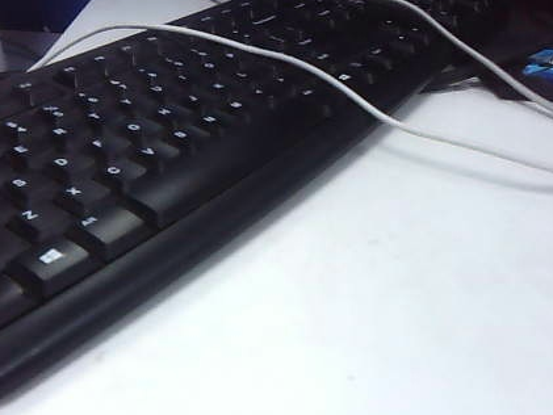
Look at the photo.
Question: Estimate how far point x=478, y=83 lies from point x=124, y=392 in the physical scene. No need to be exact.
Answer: Just about 31 cm.

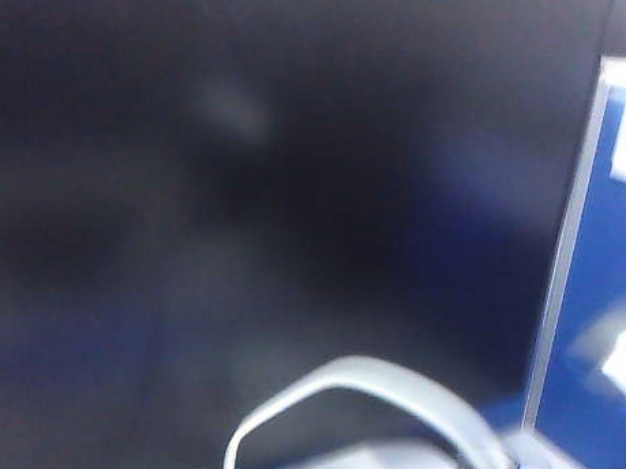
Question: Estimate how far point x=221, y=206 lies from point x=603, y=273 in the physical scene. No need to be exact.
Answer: Just about 52 cm.

